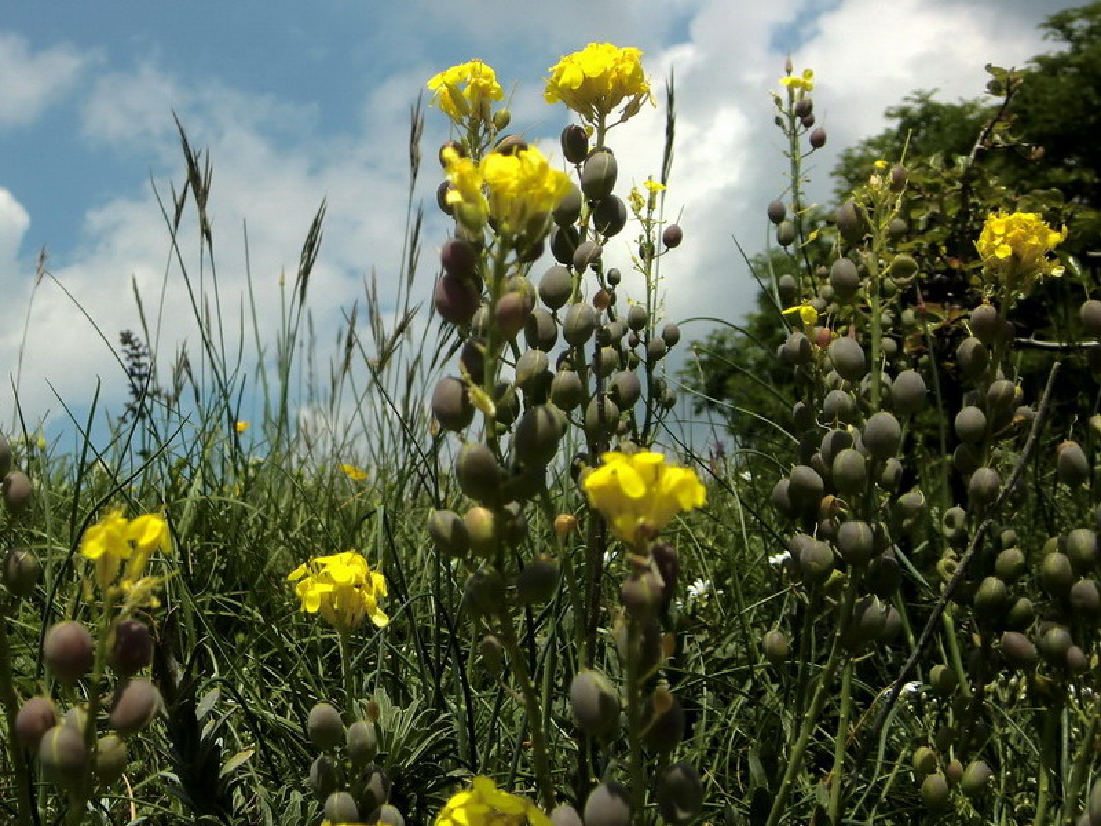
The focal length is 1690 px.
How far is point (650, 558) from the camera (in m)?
0.307
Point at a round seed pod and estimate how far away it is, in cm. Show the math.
Location: (595, 704)
Edges: (582, 671), (604, 738)
Size in pixels = sqrt((604 - 582)^2 + (738 - 671)^2) = 71 px
Real size ≈ 1.3 cm
Depth = focal length * real size / size in pixels = 1690 * 1.3 / 71 = 30.9 cm
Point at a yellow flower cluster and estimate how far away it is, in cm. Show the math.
Location: (642, 493)
Edges: (585, 492), (706, 494)
Size in pixels = sqrt((706 - 585)^2 + (494 - 492)^2) = 121 px
Real size ≈ 2.2 cm
Depth = focal length * real size / size in pixels = 1690 * 2.2 / 121 = 30.7 cm
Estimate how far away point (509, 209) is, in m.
0.329
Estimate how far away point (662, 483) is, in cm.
30.5
